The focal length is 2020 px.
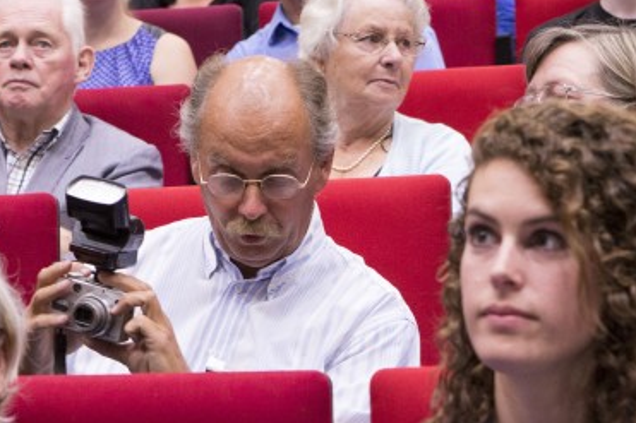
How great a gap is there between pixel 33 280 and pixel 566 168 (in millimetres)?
924

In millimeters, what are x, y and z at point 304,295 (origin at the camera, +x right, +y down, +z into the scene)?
(-13, 79, 1897)

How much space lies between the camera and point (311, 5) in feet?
8.60

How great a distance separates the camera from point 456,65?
331 centimetres

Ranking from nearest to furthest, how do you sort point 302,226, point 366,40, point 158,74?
point 302,226
point 366,40
point 158,74

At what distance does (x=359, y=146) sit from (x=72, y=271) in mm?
843

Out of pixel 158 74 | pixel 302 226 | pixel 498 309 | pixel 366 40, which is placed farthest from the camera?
pixel 158 74

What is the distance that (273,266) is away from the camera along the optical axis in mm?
1918

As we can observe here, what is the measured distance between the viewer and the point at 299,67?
6.64 feet

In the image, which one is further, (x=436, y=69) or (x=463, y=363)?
(x=436, y=69)

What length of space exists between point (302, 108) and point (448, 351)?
1.90 ft

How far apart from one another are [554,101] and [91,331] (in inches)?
19.7

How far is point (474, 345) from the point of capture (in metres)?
1.36

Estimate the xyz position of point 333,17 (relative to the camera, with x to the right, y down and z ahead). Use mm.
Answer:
(20, -247, 2573)

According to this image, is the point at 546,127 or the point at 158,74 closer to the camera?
the point at 546,127

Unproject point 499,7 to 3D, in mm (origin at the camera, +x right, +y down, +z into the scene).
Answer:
(327, -367, 3636)

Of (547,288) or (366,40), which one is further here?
(366,40)

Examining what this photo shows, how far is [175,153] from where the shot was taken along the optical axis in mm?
2753

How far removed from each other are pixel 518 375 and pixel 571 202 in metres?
0.12

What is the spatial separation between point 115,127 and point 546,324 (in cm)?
149

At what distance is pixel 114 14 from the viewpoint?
10.7 feet

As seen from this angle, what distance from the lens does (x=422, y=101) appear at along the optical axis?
2773mm

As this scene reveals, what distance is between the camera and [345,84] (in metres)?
2.52
